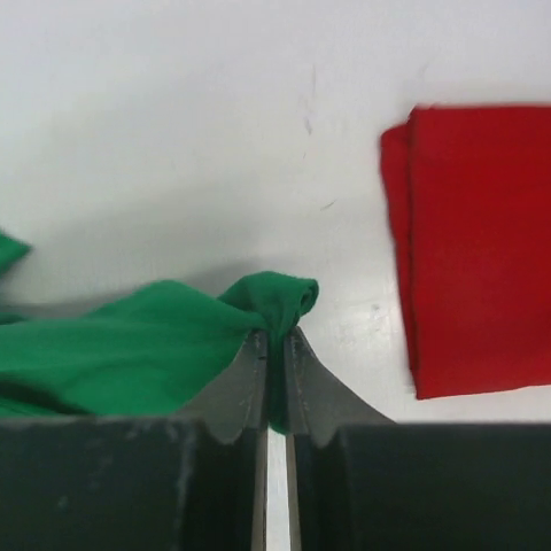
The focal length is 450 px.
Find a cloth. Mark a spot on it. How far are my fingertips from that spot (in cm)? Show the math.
Where the fingertips would meet: at (276, 339), depth ~ 14.9 cm
Cloth: at (517, 201), depth ~ 33.2 cm
Ahead = object depth - fingertip depth = 33.2 - 14.9 = 18.3 cm
Right of the fingertips ~ 17.8 cm
Down from the fingertips ~ -8.1 cm
Total distance = sqrt(ahead**2 + right**2 + down**2) = sqrt(18.3**2 + 17.8**2 + (-8.1)**2) = 26.8 cm
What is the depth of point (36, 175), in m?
0.378
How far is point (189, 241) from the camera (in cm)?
36.7
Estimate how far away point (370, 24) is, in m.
0.362
